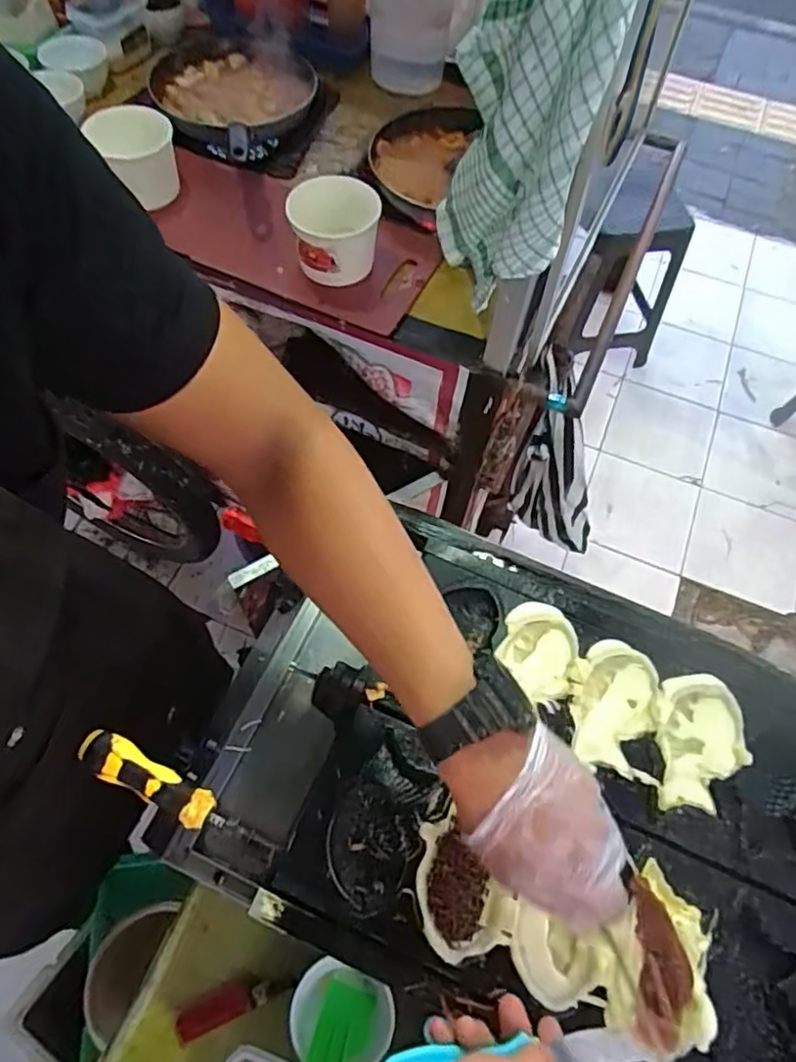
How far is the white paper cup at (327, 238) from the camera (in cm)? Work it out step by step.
Opposite edges: (332, 175), (332, 287)
True size across the line of sight: about 13.3 cm
Size in the image = 287 - 175 = 112 px
Focal length: about 630 px
Depth = focal length * true size / size in the image = 630 * 13.3 / 112 = 74.8 cm
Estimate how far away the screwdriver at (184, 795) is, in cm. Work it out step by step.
Opposite edges: (88, 736), (273, 848)
True size across the line of sight: about 17.5 cm
Size in the image = sqrt((273 - 88)^2 + (848 - 736)^2) = 216 px
Depth = focal length * true size / size in the image = 630 * 17.5 / 216 = 51.0 cm
